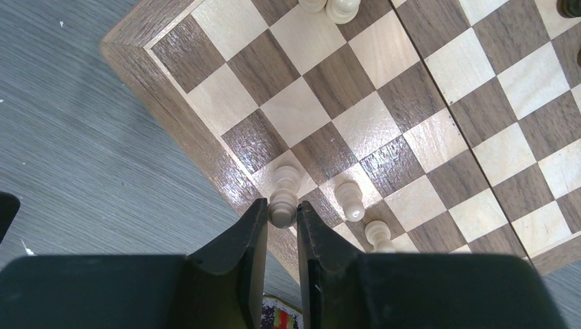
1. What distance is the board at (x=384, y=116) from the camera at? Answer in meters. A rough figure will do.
0.17 meters
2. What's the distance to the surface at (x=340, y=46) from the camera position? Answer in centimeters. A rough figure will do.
16 centimeters
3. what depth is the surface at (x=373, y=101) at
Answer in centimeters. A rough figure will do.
17 centimeters
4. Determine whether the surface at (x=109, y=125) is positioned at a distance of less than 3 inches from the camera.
no
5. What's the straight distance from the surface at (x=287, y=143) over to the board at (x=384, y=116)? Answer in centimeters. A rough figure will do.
6 centimeters
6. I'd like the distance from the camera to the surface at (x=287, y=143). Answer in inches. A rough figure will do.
7 inches
